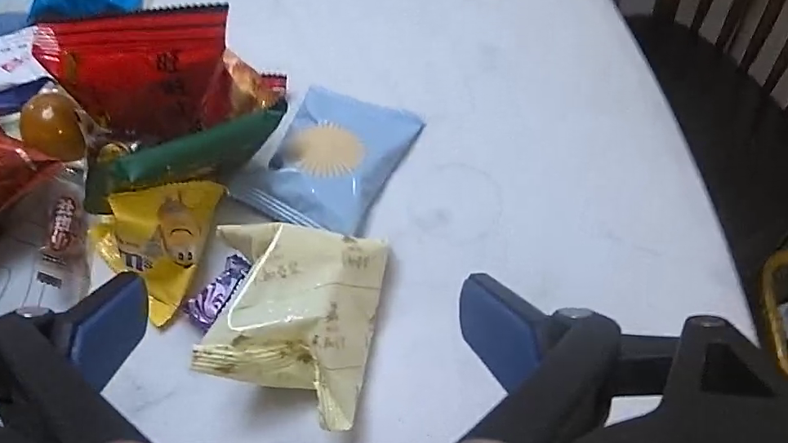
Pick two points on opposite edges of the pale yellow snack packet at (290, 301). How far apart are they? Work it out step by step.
Physical size ~ 5.8 cm
Opposite edges: (274, 385), (305, 228)
Size in the image = sqrt((305 - 274)**2 + (385 - 228)**2) = 160 px
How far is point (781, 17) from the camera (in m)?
0.666
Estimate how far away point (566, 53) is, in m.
0.330
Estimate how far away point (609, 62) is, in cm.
32.2
